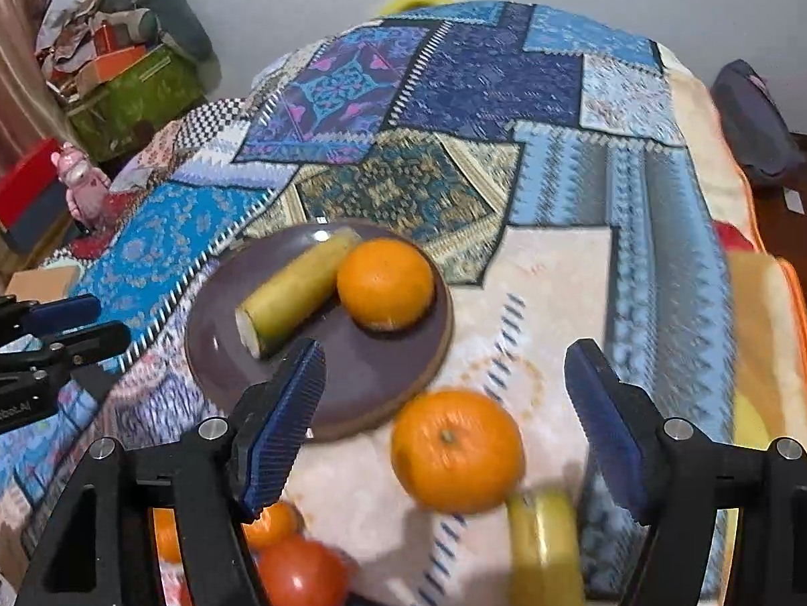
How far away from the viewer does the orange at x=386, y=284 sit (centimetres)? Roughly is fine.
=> Approximately 26 centimetres
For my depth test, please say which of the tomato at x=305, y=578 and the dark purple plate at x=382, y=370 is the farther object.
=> The dark purple plate
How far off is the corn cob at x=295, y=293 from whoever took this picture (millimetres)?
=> Approximately 264 millimetres
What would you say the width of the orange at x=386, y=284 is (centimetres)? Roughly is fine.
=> Approximately 6 centimetres
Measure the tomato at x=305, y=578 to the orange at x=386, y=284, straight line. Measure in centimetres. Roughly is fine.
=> Approximately 18 centimetres
